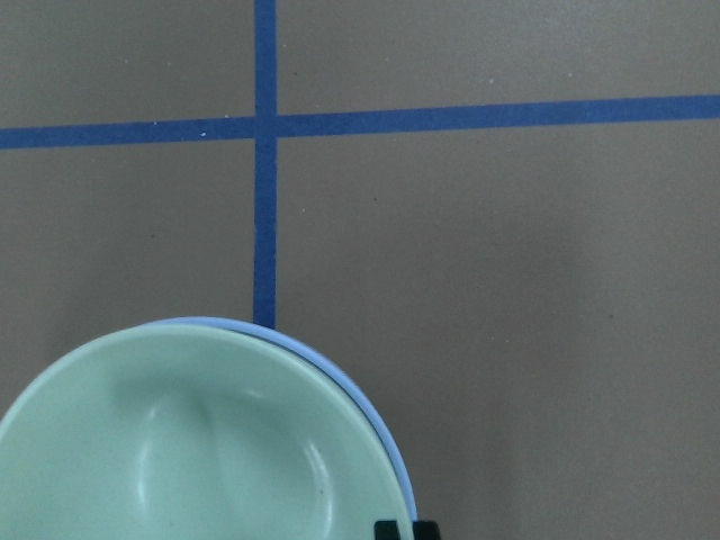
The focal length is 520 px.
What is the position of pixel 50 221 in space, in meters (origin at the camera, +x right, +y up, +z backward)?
(-0.143, 0.022, -0.239)

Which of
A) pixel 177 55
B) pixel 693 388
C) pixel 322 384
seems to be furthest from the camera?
pixel 177 55

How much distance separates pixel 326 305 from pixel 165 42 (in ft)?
0.47

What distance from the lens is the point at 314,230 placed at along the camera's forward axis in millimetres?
226

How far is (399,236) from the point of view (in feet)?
0.73

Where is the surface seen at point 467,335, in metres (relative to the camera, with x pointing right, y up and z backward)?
(0.045, -0.028, -0.216)

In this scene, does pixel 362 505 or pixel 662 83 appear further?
pixel 662 83

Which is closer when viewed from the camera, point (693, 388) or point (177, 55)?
point (693, 388)

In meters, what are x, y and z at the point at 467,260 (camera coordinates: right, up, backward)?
(0.045, 0.003, -0.218)

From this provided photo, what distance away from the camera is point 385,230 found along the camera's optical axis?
8.75 inches

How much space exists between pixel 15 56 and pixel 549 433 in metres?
0.30

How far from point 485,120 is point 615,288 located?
0.09 metres

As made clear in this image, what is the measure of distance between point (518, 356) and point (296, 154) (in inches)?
5.02

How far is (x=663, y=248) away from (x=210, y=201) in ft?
0.63

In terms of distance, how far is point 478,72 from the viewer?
0.22m

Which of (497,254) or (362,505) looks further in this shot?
(497,254)

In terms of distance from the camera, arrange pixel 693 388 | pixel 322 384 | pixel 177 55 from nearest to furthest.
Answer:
pixel 322 384
pixel 693 388
pixel 177 55

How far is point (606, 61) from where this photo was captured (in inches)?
8.54

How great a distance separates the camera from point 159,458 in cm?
19.8

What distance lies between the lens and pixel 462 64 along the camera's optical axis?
223mm

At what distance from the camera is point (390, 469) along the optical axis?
0.561ft

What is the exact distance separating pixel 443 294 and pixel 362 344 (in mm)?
40

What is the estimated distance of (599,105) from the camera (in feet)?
0.71
